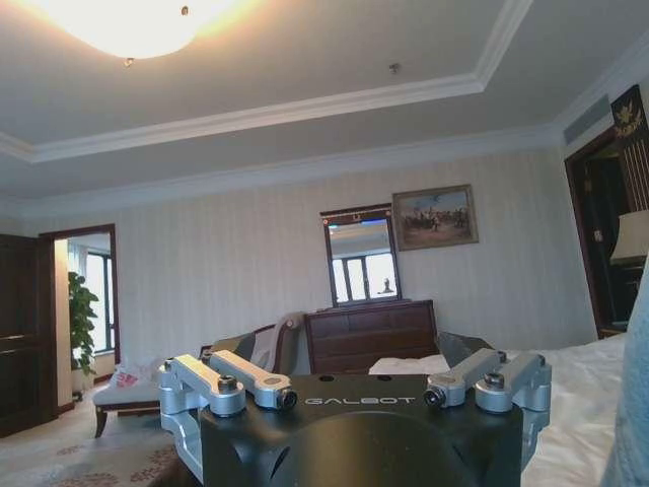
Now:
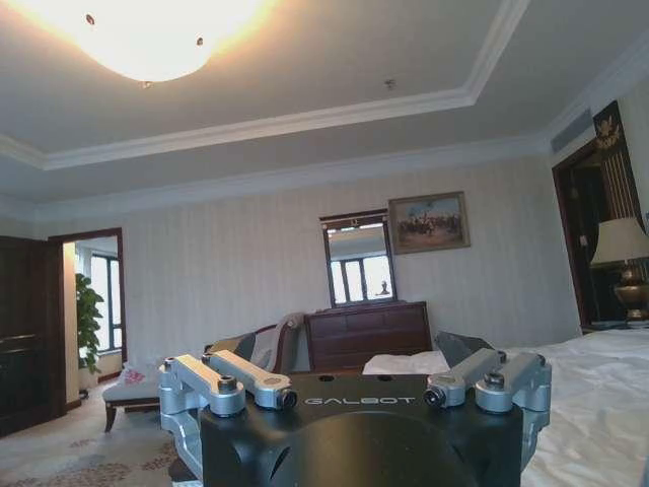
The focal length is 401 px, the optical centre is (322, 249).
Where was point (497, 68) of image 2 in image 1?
[509, 50]
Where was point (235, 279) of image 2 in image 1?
[233, 277]
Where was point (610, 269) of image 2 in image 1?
[628, 266]
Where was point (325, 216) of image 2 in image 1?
[325, 211]
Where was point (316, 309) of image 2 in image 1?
[317, 309]
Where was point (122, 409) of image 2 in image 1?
[113, 413]
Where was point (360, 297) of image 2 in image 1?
[362, 296]
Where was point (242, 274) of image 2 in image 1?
[240, 272]
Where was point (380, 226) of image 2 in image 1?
[384, 222]
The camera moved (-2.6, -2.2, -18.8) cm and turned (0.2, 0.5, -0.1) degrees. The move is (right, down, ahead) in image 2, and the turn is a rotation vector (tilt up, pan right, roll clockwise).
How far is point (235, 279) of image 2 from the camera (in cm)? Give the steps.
Same point in image 1: (233, 277)
Lens distortion: small
With the camera's turn undone = (233, 277) rotated by (-0.2, -0.5, 0.1) degrees = (229, 278)
Disparity in x = 229 - 235 = -6 px, too small to triangulate
Depth by eye ≈ 438.1 cm
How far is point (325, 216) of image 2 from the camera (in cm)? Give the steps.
Same point in image 1: (325, 211)
Lens distortion: small
With the camera's turn undone = (325, 211) rotated by (-0.2, -0.5, 0.1) degrees = (322, 212)
Disparity in y = 212 - 216 = -4 px, too small to triangulate
Depth by eye ≈ 440.8 cm
